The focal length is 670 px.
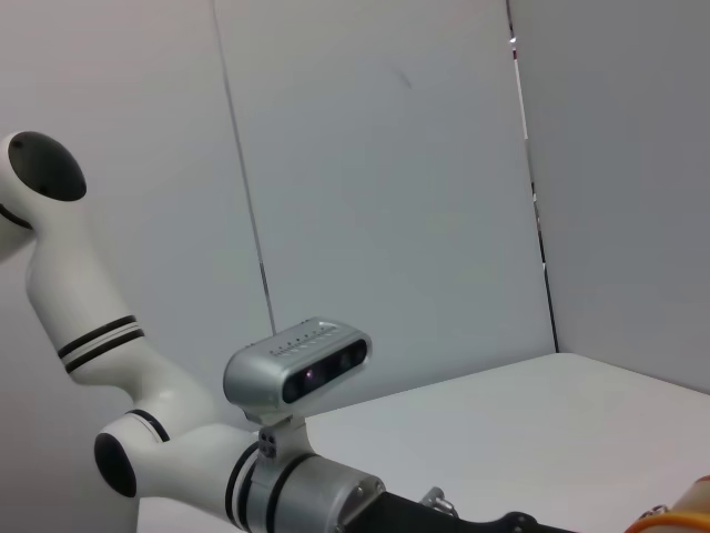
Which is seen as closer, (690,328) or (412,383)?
(690,328)

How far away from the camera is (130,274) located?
34.95 inches

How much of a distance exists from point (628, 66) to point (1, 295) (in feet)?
2.63

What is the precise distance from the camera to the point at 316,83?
0.93 meters

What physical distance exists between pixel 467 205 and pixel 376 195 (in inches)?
5.47

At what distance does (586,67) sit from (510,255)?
0.29 meters

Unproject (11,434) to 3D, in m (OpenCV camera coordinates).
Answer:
(-0.445, 0.212, 0.861)

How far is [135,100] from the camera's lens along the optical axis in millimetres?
874

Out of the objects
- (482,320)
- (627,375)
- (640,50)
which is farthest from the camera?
(482,320)

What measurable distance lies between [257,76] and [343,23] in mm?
140

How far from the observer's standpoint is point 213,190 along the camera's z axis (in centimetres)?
90.4

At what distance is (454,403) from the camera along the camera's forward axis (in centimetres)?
86.9

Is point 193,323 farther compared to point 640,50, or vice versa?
point 193,323

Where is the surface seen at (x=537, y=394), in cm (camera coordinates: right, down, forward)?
(22.0, 15.9, 84.9)

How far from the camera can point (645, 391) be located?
79.9cm

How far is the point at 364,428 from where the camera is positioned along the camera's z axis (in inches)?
32.89

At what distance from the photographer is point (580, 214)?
0.92 m

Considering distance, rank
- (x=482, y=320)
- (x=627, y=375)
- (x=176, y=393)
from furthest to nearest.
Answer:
1. (x=482, y=320)
2. (x=627, y=375)
3. (x=176, y=393)

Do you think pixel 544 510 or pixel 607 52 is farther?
pixel 607 52

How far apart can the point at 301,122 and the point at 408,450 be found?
0.46m

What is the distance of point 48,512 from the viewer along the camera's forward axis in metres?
0.88

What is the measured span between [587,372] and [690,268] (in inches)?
8.57

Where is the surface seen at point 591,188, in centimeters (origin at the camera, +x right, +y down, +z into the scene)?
(29.9, -10.4, 88.1)
